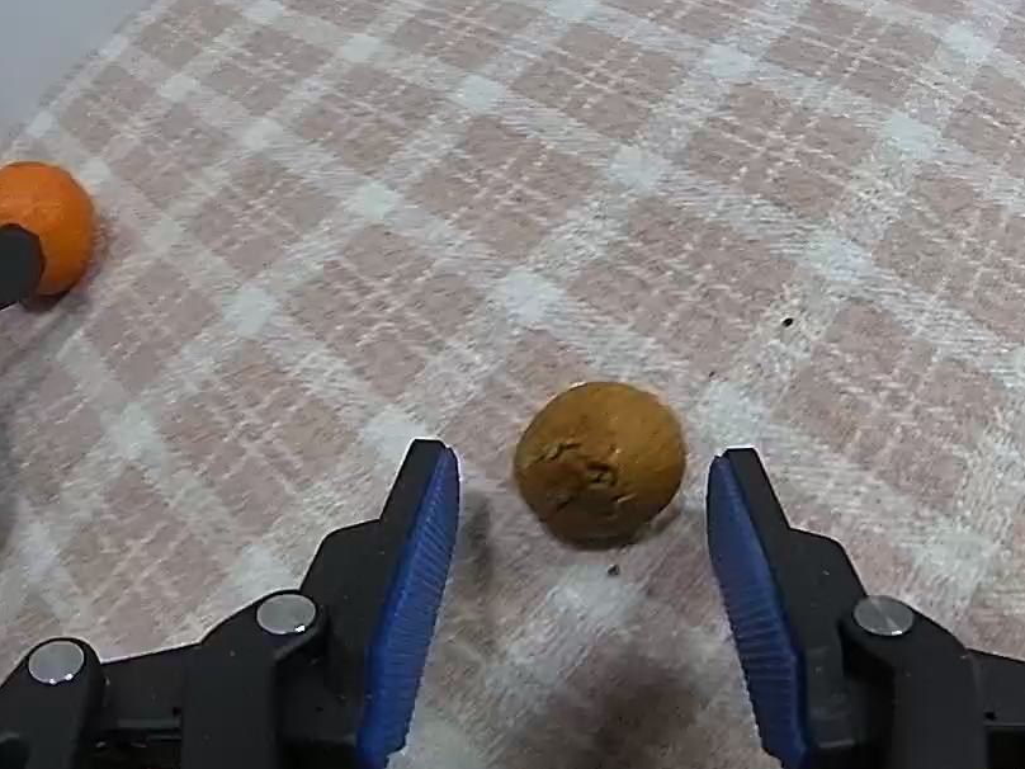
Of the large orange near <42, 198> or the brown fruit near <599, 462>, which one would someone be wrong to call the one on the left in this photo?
the brown fruit
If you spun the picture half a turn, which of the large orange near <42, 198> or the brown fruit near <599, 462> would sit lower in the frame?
the large orange
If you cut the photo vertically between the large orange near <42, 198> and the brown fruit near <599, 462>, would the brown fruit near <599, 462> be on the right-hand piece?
yes
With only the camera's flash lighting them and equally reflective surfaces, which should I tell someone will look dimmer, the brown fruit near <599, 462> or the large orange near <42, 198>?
the large orange
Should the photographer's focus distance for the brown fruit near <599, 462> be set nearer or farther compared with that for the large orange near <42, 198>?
nearer
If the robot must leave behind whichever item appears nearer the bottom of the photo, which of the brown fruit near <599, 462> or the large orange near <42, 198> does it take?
the large orange
